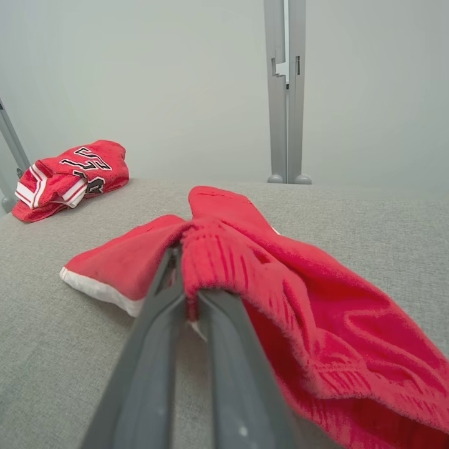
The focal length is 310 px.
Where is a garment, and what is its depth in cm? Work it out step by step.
Location: (72, 176)
Endpoints: (17, 197), (124, 159)
Size in pixels = √((124 - 17)² + (197 - 159)²) = 114 px
Actual size ≈ 20.1 cm
Depth = focal length × actual size / size in pixels = 310 × 20.1 / 114 = 54.7 cm
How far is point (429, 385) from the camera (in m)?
0.163
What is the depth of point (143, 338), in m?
0.068
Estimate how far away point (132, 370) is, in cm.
6.1
